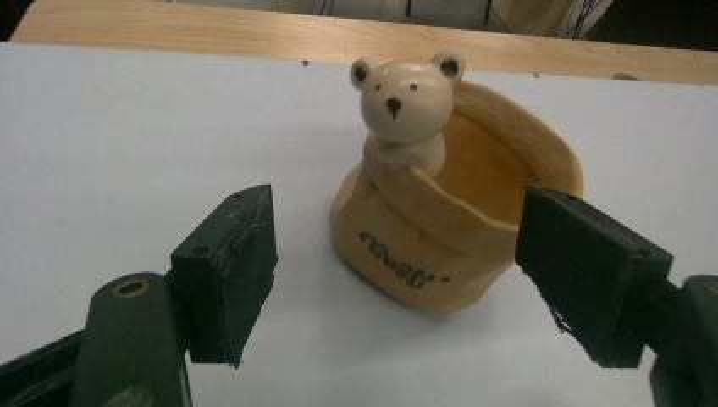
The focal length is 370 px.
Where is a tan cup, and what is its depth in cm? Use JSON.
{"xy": [425, 229], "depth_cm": 13.3}
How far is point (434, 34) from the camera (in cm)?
37.1
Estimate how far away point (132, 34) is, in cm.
27.9
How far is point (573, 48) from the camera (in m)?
0.41
